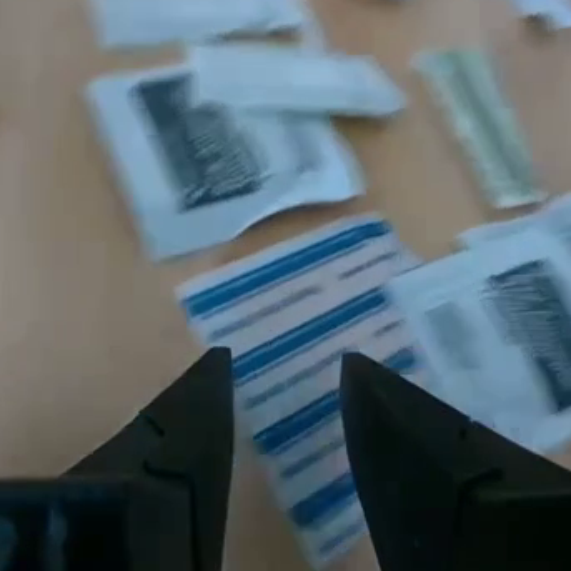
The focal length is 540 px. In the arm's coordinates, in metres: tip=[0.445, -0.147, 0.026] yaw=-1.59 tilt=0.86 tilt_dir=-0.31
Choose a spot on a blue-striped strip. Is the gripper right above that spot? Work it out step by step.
Blue-striped strip: pixel (293, 315)
Going straight down, the gripper lands at: (274, 387)
Gap right in the image ≈ 0.005 m
Gap up in the image ≈ 0.017 m
Image right, in the arm's axes = (cos(yaw), sin(yaw)) = (cos(-1.59), sin(-1.59)) = (-0.019, -1.000)
Image up, in the arm's axes = (-sin(yaw), cos(yaw)) = (1.000, -0.019)
Move = gap right × image right + gap up × image up = 0.005 × (-0.019, -1.000) + 0.017 × (1.000, -0.019) = (0.017, -0.005) m
New position = tip + move = (0.445, -0.147) + (0.017, -0.005) = (0.462, -0.152) m
Distance to move = √(0.017² + (-0.005)²) = 0.018 m
Lined up (within 0.02 m)? 0.018 < 0.02, so yes
